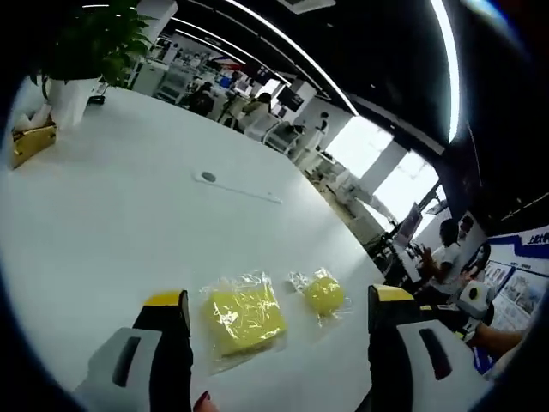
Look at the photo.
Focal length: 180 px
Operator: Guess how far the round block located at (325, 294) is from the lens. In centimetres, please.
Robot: Roughly 30.3 cm from the viewpoint.
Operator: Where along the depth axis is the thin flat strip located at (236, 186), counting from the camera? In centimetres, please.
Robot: I'd estimate 48.7 cm.
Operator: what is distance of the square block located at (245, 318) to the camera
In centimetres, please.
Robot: The square block located at (245, 318) sits about 17.7 cm away.
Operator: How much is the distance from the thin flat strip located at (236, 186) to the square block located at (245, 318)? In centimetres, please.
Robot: I get 36.8 cm.
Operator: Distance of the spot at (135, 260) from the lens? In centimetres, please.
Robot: Roughly 17.3 cm from the viewpoint.
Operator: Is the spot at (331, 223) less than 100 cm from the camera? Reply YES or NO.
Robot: YES
